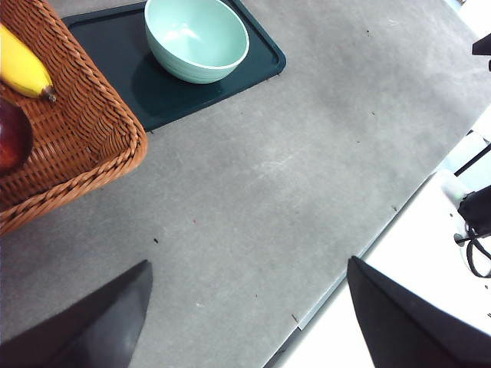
Query: Does the banana appear somewhere other than right of the photo's centre?
Result: yes
Query: If this photo were printed and then turned round through a full circle, which side would the banana be on, left or right?
Result: left
Query: Poking the wicker basket at [89, 138] so it moves toward the image's vertical centre line: right or left side?
Result: left
